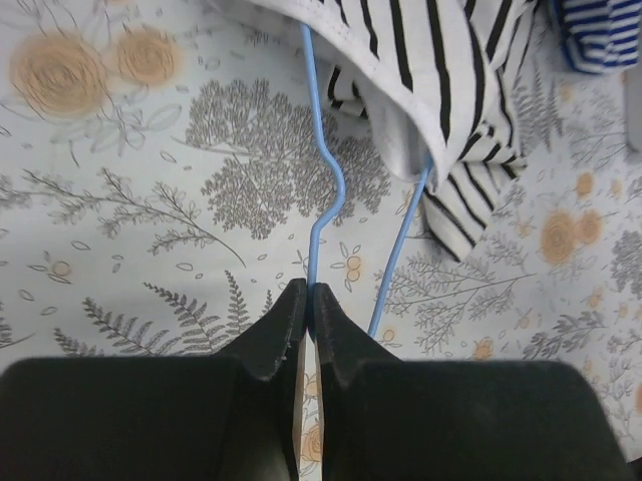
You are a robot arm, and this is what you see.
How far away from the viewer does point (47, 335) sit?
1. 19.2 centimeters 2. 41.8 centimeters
1
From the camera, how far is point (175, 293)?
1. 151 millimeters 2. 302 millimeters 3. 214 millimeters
3
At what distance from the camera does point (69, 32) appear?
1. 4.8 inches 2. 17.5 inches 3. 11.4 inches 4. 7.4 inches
4
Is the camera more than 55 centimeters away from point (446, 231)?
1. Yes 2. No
2
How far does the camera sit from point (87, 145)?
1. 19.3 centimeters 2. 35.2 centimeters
1
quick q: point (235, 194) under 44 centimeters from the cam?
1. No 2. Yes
2
